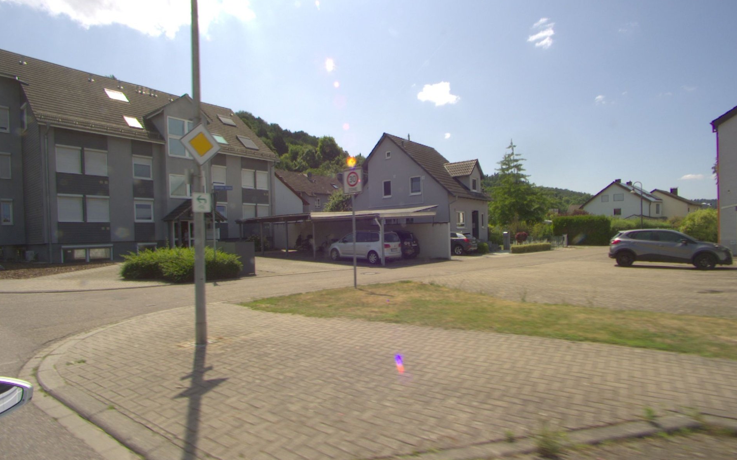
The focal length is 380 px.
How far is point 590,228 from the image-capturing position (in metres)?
38.3

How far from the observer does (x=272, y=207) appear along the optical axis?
3211 centimetres

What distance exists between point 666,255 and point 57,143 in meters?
30.3

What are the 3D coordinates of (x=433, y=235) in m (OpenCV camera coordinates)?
(3.85, 0.30, 22.47)

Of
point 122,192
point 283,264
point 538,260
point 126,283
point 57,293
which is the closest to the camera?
point 57,293

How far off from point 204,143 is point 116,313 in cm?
470

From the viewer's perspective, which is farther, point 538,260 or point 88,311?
point 538,260

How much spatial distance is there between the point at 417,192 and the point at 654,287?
65.4 feet

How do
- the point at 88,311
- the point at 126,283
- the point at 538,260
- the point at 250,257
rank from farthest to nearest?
the point at 538,260 → the point at 250,257 → the point at 126,283 → the point at 88,311

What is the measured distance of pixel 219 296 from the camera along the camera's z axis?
9.81 metres

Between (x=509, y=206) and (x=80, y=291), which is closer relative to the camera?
(x=80, y=291)

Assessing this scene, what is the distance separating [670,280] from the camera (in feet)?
39.0

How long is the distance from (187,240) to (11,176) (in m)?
10.2

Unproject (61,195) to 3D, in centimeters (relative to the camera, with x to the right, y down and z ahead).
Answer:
(-1693, -183, 2113)

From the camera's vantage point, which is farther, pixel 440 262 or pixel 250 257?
pixel 440 262

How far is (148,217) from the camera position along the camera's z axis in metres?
24.8

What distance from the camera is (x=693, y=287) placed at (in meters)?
10.5

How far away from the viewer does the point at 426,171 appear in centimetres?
2844

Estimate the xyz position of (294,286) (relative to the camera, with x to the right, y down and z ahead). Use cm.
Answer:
(-224, 165, 1146)

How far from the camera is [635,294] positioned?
9.50 metres

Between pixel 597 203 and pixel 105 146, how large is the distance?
8234 cm

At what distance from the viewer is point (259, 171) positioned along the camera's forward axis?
3118 centimetres

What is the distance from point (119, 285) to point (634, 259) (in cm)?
1945
